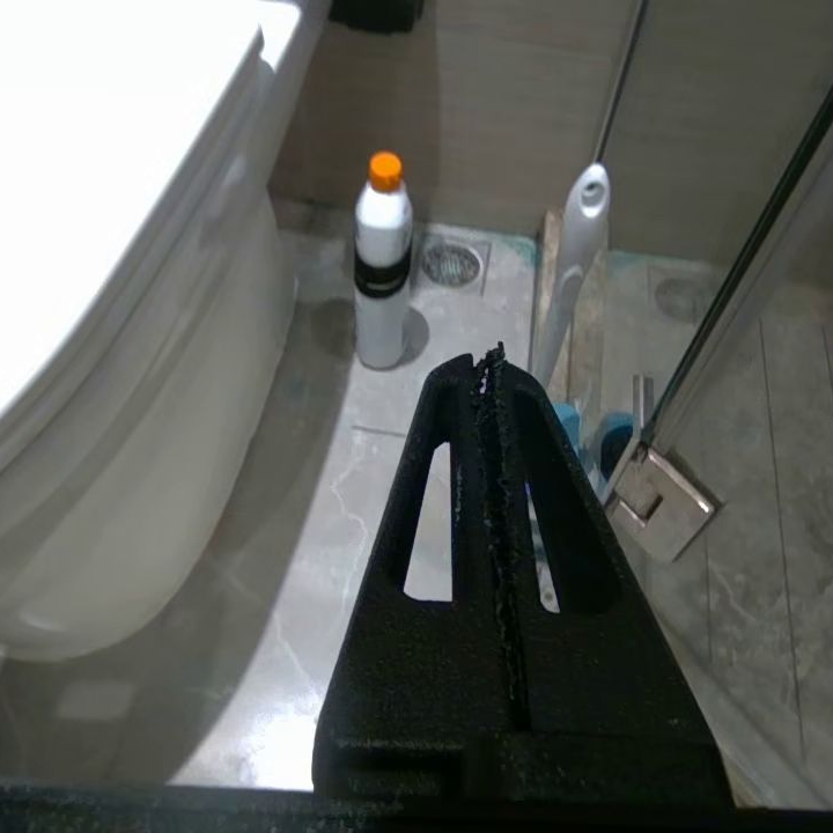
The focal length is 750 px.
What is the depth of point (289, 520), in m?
0.758
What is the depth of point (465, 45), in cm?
79.6
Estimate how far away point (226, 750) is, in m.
0.649
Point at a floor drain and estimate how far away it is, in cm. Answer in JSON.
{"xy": [452, 264], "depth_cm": 94.6}
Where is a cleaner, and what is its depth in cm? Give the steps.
Position in the image: (385, 212)
Opposite edges: (354, 260), (411, 260)
Apparent size = 411 − 354 = 57 px
True size ≈ 5.7 cm
Distance from the camera = focal length × true size ÷ apparent size = 750 × 5.7 ÷ 57 = 75.0 cm
